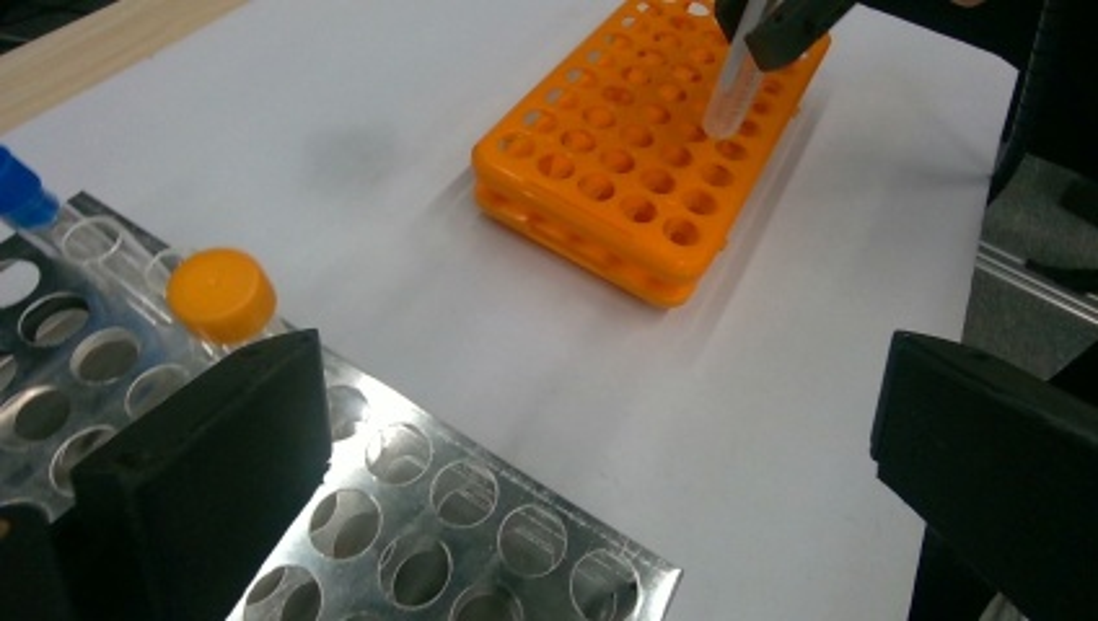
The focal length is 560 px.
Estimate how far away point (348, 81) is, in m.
0.359
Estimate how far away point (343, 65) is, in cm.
36.6
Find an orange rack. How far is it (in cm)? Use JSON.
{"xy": [635, 182], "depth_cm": 27.0}
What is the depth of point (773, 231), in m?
0.330
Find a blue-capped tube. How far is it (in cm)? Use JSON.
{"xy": [24, 195], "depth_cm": 14.8}
